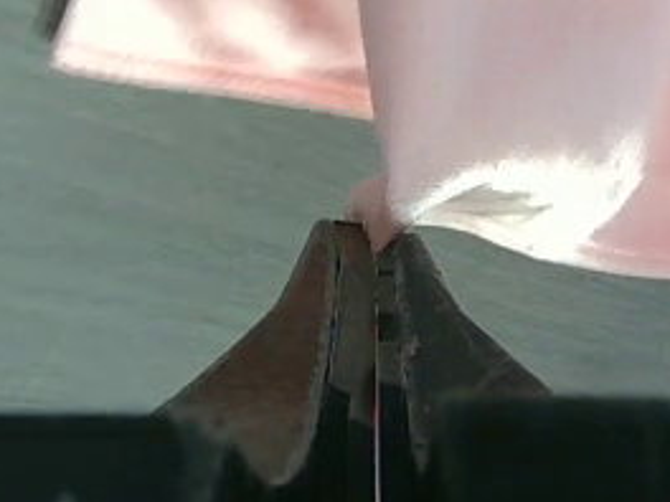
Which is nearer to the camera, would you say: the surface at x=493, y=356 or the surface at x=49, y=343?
The surface at x=493, y=356.
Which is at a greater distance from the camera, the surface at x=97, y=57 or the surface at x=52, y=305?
The surface at x=52, y=305.
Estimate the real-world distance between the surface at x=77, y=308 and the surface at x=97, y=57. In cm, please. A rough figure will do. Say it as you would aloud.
Seven centimetres.
